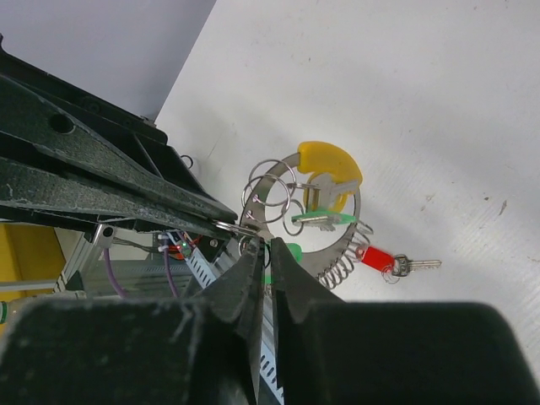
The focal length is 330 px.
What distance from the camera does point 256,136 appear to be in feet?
1.723

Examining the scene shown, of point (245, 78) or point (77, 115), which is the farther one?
point (245, 78)

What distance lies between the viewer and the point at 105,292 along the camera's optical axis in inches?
33.01

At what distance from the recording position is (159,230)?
17.8 cm

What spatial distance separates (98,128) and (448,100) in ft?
1.158

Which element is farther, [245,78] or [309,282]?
[245,78]

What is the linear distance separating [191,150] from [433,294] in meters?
0.468

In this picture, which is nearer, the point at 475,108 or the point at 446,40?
the point at 475,108

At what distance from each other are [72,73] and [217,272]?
46.8 cm

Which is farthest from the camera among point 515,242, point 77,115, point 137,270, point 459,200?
point 137,270

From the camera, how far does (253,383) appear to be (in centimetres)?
7.2

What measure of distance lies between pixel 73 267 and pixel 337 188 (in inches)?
35.10

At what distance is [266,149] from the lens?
1.674 feet

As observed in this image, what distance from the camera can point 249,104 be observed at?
545 millimetres

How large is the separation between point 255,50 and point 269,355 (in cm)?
48.3

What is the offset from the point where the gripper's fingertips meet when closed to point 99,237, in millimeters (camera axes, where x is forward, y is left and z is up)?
(39, 98, -1)

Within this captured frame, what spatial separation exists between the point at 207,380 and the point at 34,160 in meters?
0.139

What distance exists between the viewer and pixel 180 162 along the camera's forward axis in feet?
0.601

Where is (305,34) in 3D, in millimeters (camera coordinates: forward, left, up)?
(493, -52, 258)

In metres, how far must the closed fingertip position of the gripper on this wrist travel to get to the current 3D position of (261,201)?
0.025

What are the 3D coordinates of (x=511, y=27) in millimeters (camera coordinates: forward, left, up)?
(333, -246, 181)

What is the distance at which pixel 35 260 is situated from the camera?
251.1 centimetres

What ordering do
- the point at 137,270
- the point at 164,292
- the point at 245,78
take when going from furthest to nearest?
the point at 164,292, the point at 137,270, the point at 245,78

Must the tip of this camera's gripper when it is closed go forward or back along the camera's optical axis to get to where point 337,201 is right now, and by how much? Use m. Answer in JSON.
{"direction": "forward", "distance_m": 0.036}

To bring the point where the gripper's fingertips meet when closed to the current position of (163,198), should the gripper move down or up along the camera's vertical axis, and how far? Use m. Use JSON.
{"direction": "up", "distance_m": 0.020}

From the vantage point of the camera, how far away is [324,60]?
466 millimetres

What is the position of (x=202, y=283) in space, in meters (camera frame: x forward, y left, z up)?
(0.559, 0.118, -0.133)
